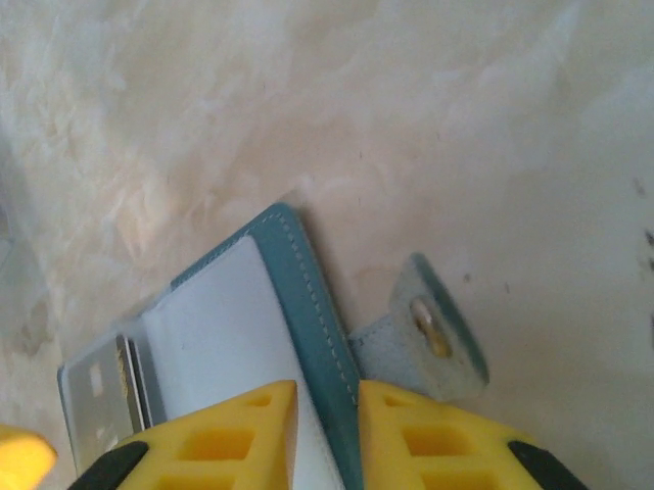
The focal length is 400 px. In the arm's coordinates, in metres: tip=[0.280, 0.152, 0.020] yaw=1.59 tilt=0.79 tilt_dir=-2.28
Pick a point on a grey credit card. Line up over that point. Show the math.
Grey credit card: pixel (100, 388)
Going straight down, the gripper lands at: (343, 394)
Error right in the image ≈ -0.101 m
Error up in the image ≈ -0.013 m
Image right, in the arm's axes = (cos(yaw), sin(yaw)) = (cos(1.59), sin(1.59)) = (-0.019, 1.000)
Image up, in the arm's axes = (-sin(yaw), cos(yaw)) = (-1.000, -0.019)
Move = error right · image right + error up · image up = -0.101 · (-0.019, 1.000) + (-0.013) · (-1.000, -0.019) = (0.015, -0.101) m
New position = tip + move = (0.280, 0.152) + (0.015, -0.101) = (0.295, 0.051) m
Distance to move = √(0.015² + (-0.101)²) = 0.102 m
Lined up to begin with (within 0.02 m)? 0.102 ≥ 0.02, so no
